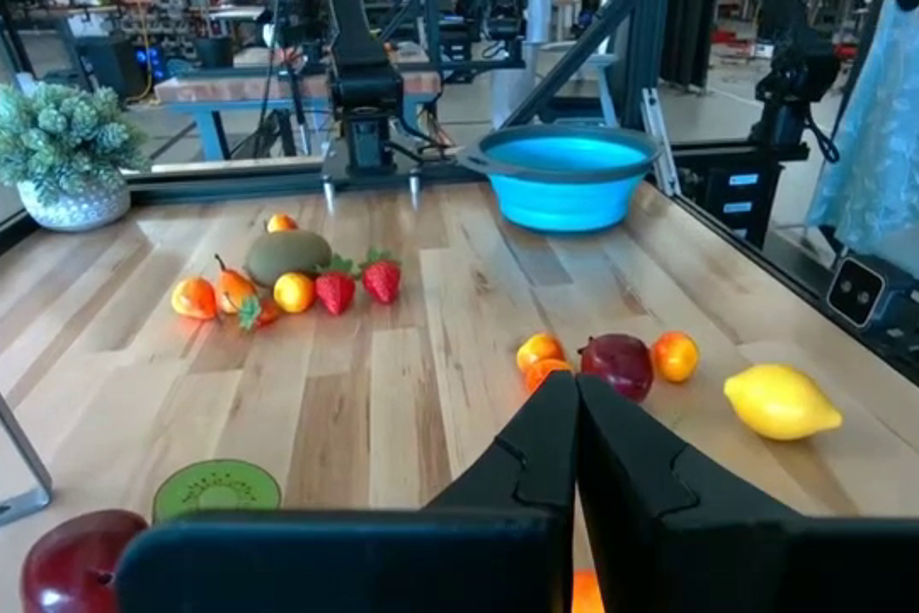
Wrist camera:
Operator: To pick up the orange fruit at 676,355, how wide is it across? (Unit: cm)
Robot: 3.0 centimetres.
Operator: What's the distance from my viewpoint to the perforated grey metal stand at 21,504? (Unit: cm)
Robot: 28.7 centimetres.
